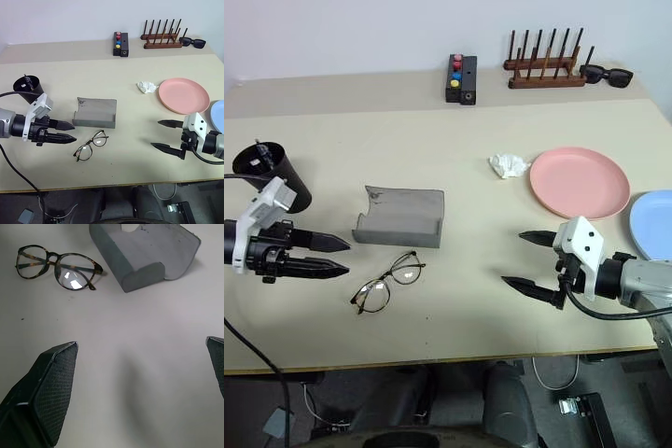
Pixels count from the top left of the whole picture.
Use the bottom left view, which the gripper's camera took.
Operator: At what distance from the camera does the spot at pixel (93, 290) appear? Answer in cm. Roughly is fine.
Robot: Approx. 24 centimeters
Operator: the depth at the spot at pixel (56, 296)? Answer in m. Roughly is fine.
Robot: Approx. 0.23 meters
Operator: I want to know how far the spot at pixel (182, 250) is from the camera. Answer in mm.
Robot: Approx. 241 millimeters
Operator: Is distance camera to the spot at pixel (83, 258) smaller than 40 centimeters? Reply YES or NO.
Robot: YES
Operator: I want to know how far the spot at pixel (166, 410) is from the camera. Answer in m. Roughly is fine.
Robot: Approx. 0.14 meters
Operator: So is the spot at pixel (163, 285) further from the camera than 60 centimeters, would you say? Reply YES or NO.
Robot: NO
